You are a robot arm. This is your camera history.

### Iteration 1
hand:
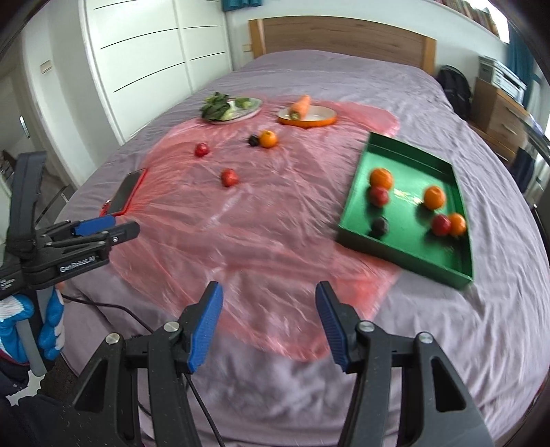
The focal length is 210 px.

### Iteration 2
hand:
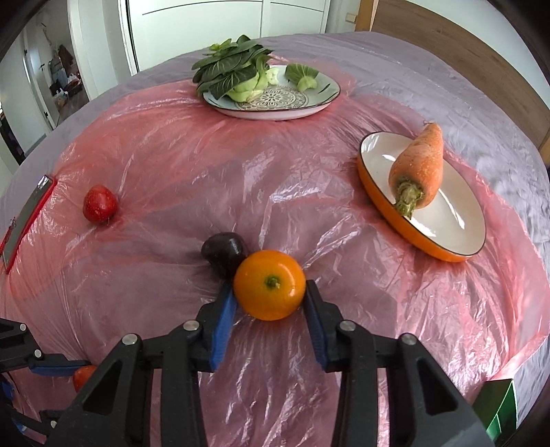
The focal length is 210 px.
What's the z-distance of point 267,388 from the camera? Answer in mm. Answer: It's 90 millimeters away.
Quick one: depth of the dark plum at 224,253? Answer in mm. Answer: 117 millimeters, roughly.
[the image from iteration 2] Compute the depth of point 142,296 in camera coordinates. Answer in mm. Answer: Depth: 115 millimeters.
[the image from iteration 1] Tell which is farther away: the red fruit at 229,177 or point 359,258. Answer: The red fruit at 229,177 is the farther one.
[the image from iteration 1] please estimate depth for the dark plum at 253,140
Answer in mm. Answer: It's about 450 millimeters away.
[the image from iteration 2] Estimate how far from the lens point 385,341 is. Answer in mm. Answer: The depth is 70 millimeters.
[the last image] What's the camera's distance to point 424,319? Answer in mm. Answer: 102 millimeters, roughly.
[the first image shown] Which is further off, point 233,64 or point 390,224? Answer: Point 233,64 lies farther out.
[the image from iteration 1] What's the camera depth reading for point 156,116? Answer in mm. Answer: Maybe 1061 millimeters.
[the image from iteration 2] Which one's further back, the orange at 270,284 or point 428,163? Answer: Point 428,163 is further away.
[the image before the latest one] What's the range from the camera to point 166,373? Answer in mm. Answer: About 51 millimeters.
